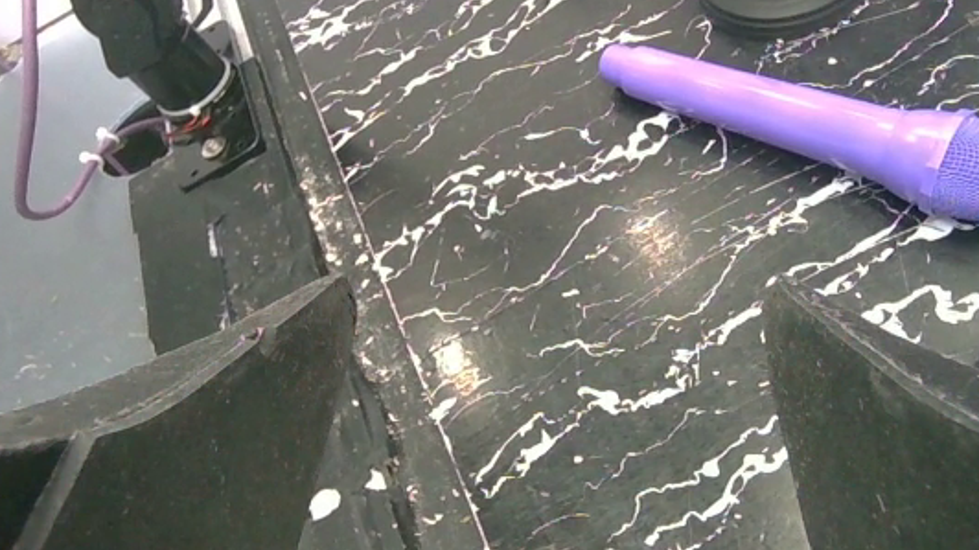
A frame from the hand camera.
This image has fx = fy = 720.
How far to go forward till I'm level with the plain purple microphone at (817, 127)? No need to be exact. Close to 173 mm.
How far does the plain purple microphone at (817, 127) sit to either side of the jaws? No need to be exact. For the plain purple microphone at (817, 127): 126 mm to the right.
